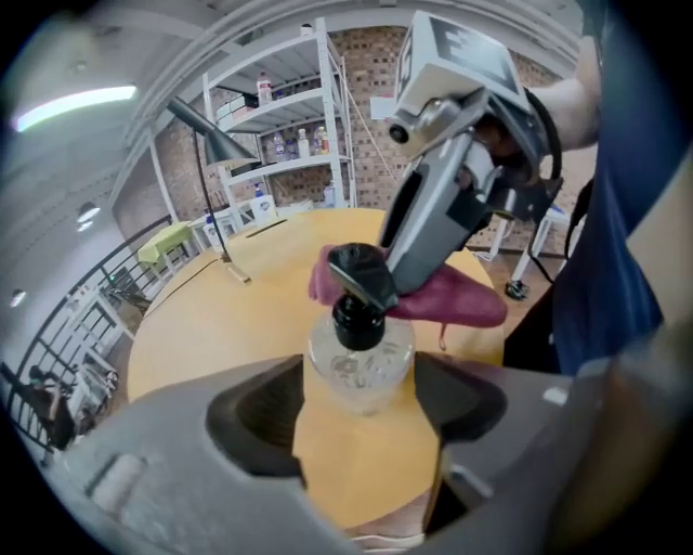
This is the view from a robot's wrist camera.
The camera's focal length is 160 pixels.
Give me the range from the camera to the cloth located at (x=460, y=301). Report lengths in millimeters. 114 millimeters
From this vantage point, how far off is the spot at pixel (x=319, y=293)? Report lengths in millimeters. 118 millimeters
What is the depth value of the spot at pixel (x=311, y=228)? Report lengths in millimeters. 458 millimeters
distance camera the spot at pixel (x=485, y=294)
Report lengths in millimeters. 115 millimeters
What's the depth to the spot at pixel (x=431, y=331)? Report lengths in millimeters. 212 millimeters
